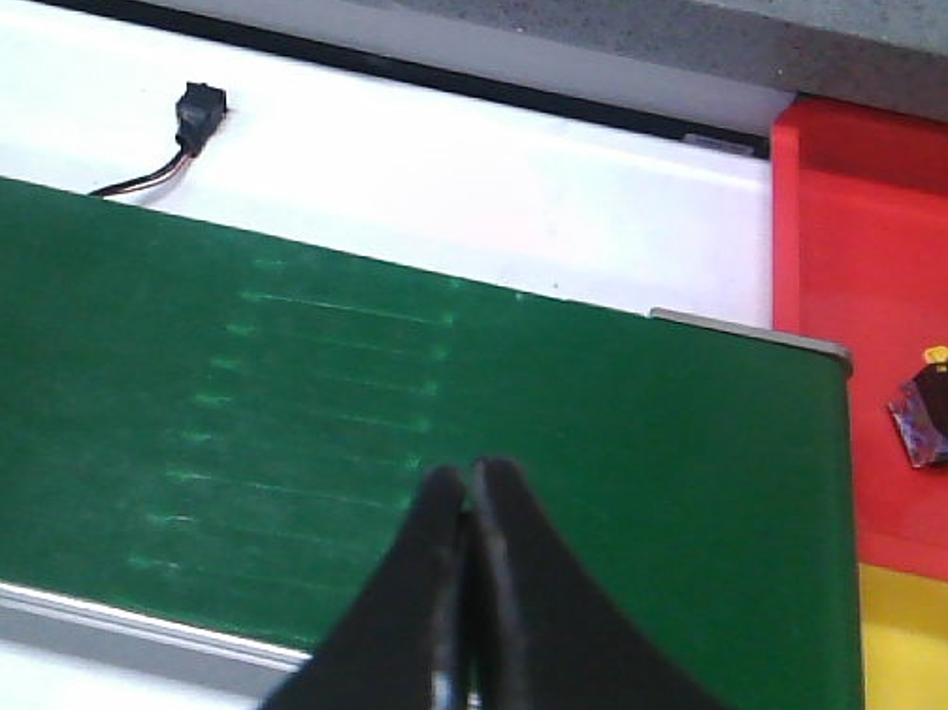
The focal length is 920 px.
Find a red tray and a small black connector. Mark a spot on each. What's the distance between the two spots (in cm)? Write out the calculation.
Red tray: at (913, 225), depth ≈ 48.8 cm
Small black connector: at (200, 108), depth ≈ 47.9 cm
Difference in the image plane ≈ 37.7 cm
Depth difference = 48.8 − 47.9 = 0.9 cm
Total distance = √(difference in the image plane² + depth difference²) = √(37.7² + 0.9²) = 37.7 cm
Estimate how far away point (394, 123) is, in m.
0.502
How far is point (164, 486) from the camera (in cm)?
30.0
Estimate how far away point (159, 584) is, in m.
0.282
